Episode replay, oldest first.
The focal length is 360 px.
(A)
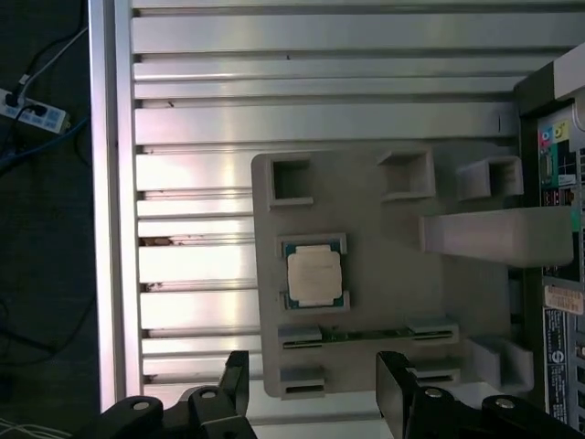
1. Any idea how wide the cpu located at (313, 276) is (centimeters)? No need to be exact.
4 centimetres.
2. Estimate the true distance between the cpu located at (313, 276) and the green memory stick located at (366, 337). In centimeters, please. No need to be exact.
7 centimetres.
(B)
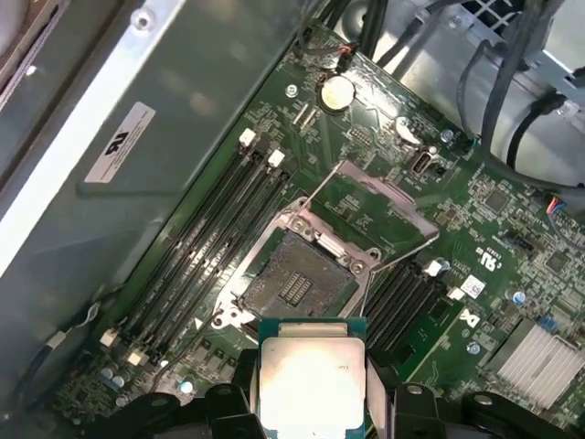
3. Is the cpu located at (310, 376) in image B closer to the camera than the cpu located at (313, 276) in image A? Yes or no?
Yes.
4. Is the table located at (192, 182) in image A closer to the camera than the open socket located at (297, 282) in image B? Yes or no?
No.
